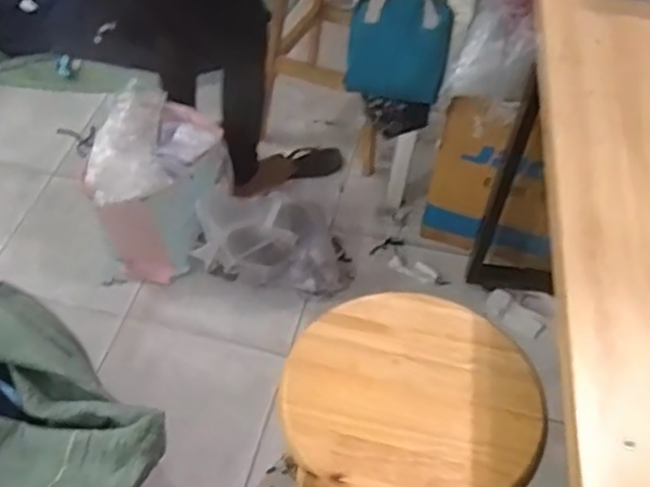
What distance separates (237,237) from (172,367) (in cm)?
33.9

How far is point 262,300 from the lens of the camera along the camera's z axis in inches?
61.87

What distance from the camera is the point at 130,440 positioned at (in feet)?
3.151

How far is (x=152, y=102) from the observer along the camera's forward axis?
158.0 centimetres

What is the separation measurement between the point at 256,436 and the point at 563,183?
0.808 m

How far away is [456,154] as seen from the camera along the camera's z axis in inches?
60.75

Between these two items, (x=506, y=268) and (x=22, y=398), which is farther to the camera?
(x=506, y=268)

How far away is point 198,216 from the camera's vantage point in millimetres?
1485

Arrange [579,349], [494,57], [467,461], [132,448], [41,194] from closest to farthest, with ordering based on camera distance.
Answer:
[579,349] → [467,461] → [132,448] → [494,57] → [41,194]

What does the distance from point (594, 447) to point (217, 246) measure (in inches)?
41.81

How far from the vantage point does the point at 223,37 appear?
159.3cm

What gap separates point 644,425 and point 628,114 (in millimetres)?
416

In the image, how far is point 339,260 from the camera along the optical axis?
1685mm

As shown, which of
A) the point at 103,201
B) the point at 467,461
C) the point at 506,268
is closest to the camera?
the point at 467,461

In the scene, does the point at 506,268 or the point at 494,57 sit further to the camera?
the point at 506,268

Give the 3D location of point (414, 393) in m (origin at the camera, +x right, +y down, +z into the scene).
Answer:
(0.101, 0.175, 0.772)

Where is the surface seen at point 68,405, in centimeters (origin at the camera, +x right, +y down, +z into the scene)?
(-43.1, 27.1, 104.7)

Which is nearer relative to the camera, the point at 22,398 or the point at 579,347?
the point at 579,347

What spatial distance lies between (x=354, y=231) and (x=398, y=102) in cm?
41.2

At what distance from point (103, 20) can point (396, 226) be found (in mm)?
1093

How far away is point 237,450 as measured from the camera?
4.223ft

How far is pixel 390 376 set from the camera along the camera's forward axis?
78.8cm

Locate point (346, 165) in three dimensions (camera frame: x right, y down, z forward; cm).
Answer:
(5.0, -21.0, 191.2)
